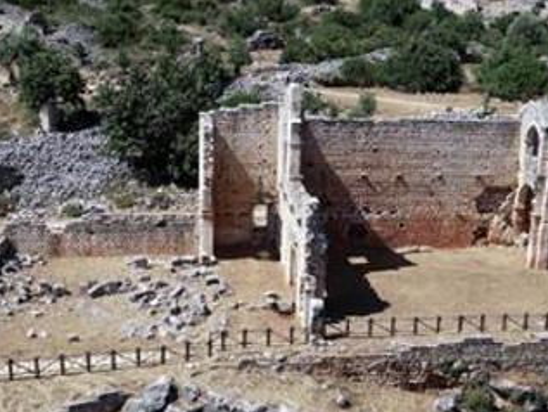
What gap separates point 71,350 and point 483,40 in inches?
1754

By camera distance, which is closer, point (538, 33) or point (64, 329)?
point (64, 329)

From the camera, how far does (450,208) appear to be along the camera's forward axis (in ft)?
114

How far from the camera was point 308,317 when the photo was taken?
90.2 feet

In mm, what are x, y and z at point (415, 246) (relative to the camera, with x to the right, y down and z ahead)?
(4863, 1392, 34935)

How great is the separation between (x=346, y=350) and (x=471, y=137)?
10552 mm

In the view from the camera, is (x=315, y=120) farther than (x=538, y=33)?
No

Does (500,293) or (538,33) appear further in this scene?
(538,33)

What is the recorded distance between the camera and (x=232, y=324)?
2858 cm

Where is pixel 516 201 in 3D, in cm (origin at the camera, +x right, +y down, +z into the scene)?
(820, -15, 3443)

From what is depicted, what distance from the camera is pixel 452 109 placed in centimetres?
5026

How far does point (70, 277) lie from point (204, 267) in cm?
422

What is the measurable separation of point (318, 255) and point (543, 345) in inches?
256

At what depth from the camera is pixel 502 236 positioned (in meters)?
35.0

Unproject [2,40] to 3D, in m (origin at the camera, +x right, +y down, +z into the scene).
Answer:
(-14.78, -9.00, 56.03)

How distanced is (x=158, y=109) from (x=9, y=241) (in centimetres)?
1016

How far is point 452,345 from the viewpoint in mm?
26768

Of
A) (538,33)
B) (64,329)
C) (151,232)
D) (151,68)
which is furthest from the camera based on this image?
(538,33)

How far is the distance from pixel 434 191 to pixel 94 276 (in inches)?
457

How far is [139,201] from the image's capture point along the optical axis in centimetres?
3970

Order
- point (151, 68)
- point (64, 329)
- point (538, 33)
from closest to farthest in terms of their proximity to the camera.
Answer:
1. point (64, 329)
2. point (151, 68)
3. point (538, 33)

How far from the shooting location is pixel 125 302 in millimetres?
30377

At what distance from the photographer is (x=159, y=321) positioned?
29.0 metres
